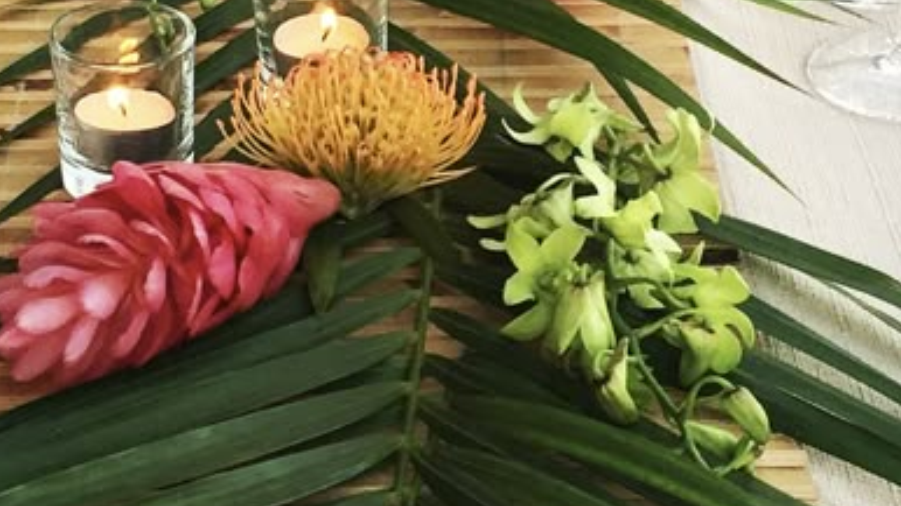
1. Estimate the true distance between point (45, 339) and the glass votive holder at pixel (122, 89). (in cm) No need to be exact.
Approximately 13 centimeters.
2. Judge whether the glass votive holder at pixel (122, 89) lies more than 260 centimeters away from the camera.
no
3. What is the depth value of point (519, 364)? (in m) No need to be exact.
The depth is 1.20 meters.
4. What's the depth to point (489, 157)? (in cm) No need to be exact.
Roughly 129 centimeters.
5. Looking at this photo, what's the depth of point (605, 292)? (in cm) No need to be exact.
It's roughly 118 centimeters from the lens.
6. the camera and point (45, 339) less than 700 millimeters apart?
no
